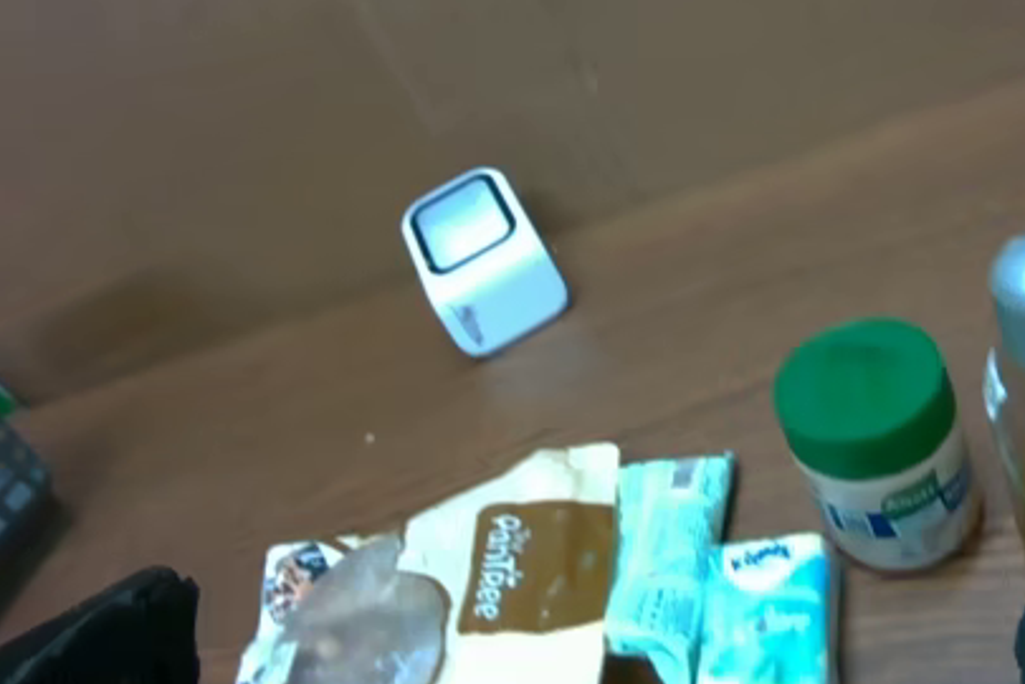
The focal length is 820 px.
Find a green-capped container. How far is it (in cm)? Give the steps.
Location: (866, 404)
Endpoints: (840, 328), (920, 568)
Span in the image = √((920 - 840)² + (568 - 328)²) = 253 px
Real span ≈ 9.9 cm
Depth = focal length · real span / span in the image = 820 · 9.9 / 253 = 32.1 cm
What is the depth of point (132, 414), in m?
0.80
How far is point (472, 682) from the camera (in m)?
0.33
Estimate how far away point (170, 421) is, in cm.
74.9
